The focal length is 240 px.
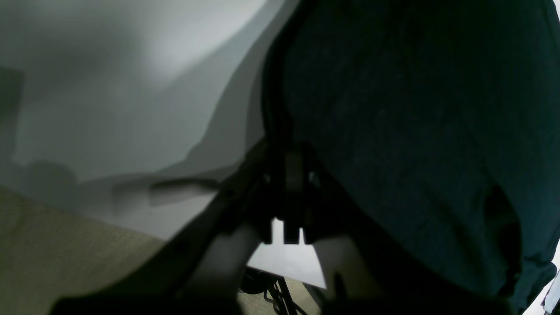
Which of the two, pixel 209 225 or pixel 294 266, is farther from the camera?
pixel 294 266

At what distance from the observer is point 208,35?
0.106 meters

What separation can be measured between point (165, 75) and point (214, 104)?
0.024 m

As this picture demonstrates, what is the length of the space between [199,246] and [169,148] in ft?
0.217

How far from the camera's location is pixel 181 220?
0.399 ft

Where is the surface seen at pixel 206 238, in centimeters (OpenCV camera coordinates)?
(-2.1, 2.2, 6.5)

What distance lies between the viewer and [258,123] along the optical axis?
0.123 meters

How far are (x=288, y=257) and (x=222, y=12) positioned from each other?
0.464 ft

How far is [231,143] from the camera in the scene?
4.85 inches

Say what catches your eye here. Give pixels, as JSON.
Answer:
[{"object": "dark fabric", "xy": [415, 131]}]

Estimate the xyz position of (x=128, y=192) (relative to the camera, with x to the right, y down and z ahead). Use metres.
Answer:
(-0.074, 0.015, 0.112)

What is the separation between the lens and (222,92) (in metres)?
0.115

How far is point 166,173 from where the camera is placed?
0.115m

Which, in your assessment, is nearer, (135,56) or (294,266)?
(135,56)

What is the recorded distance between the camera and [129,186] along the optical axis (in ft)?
0.365

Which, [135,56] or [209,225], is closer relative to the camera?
[209,225]

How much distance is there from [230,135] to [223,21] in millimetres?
53

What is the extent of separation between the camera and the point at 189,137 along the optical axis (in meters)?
0.114
